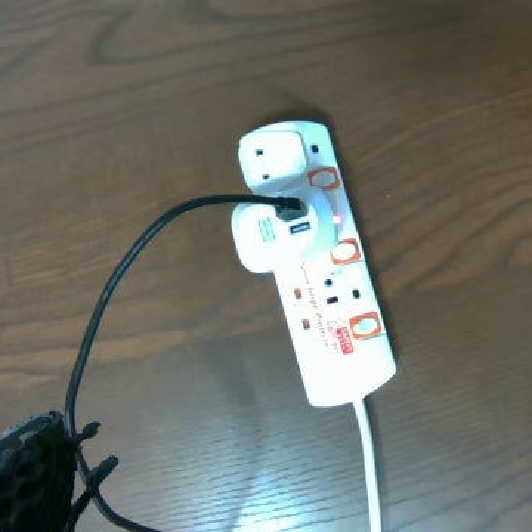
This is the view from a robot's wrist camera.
In this picture, how far from the camera is the white adapter located at column 294, row 244? [mm]

312 millimeters.

Determine whether the gripper is lined up with the white adapter located at column 294, row 244 to a tolerance of 31 millimeters. (Y/N)

N.

